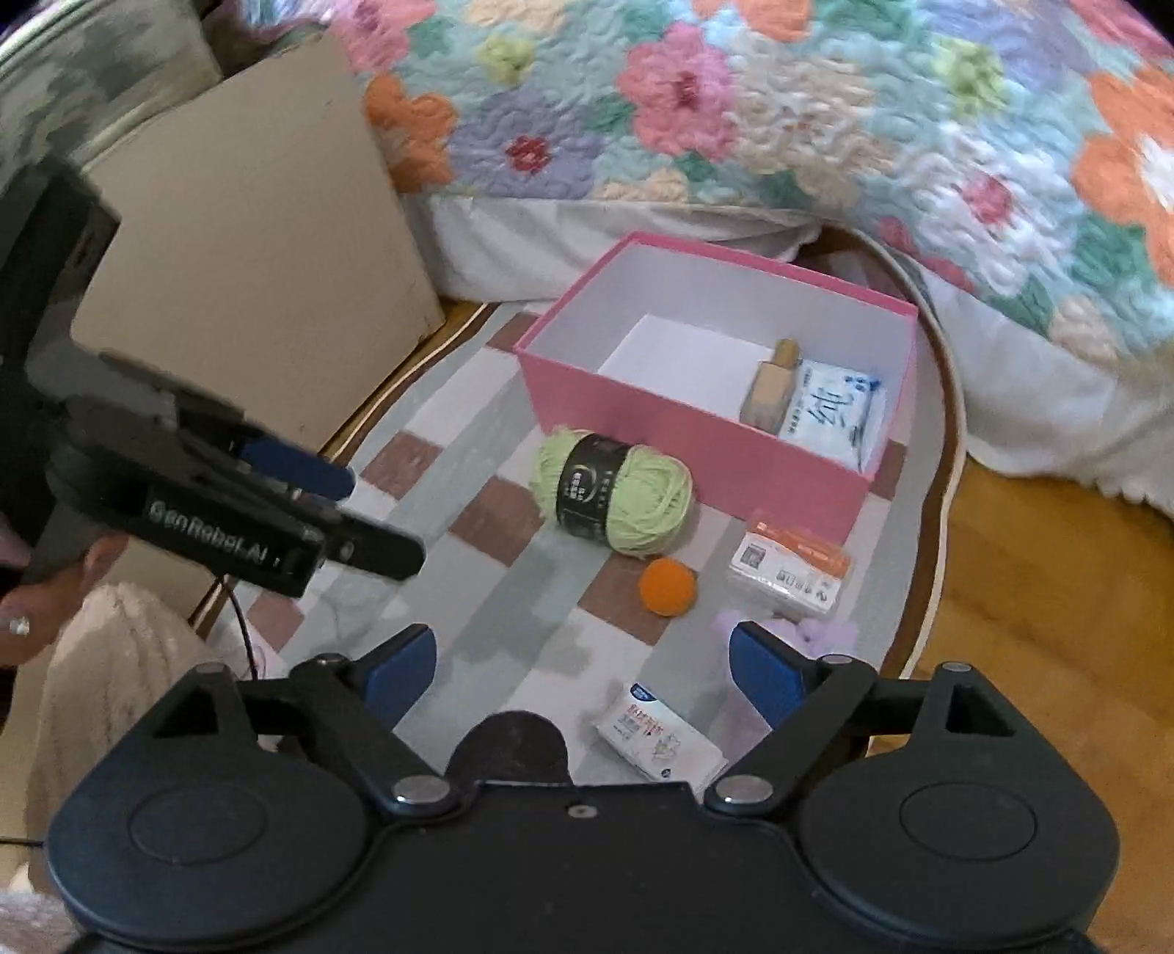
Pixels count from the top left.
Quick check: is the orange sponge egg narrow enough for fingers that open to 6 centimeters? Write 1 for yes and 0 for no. 1
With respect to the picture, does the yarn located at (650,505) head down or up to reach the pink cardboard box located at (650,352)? up
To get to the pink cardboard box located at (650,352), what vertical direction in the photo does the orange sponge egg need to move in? up
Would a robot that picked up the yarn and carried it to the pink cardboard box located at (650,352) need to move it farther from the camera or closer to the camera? farther
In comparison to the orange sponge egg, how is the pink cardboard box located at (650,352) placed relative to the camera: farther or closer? farther
